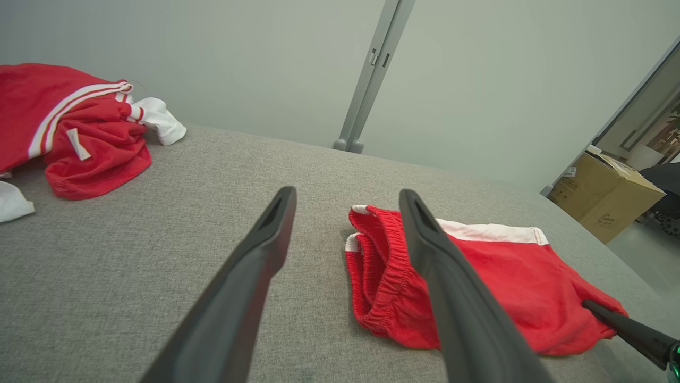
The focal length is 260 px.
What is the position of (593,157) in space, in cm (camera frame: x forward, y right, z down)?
(110.1, 112.4, -21.0)

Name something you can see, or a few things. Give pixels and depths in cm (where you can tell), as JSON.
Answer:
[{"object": "cardboard box", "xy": [600, 196], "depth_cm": 105.9}, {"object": "garment", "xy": [509, 282]}]

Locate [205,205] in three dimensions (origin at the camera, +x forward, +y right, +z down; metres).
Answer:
(0.249, -0.131, 0.001)

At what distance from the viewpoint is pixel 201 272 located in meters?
0.196

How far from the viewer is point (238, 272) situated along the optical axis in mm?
74

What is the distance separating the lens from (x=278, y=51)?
66.7 centimetres

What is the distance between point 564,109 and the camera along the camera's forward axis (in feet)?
3.116

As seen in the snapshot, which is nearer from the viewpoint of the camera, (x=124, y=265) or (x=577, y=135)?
(x=124, y=265)

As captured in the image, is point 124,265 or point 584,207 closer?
point 124,265

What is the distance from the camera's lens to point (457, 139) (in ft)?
3.128

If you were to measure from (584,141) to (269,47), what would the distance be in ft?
4.272

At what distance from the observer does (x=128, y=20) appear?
0.554 meters

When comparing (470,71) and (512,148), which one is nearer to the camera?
(470,71)

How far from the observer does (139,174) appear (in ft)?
0.827

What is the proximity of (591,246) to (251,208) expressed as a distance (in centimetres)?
61.4

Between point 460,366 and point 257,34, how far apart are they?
777mm

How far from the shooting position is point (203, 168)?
0.291 meters

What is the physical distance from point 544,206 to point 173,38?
0.945 meters
